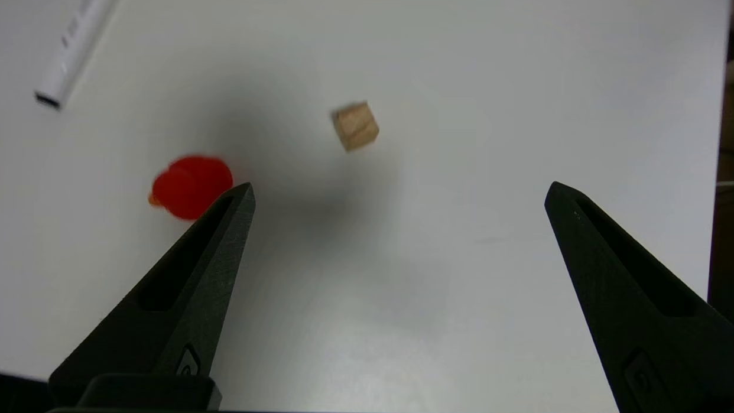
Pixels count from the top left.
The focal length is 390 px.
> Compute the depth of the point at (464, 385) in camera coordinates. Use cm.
28.9
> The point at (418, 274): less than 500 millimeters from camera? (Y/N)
Y
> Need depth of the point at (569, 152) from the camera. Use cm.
33.4
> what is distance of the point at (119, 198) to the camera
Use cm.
26.6
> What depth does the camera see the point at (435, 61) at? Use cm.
32.3
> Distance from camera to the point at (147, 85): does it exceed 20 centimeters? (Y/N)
Y
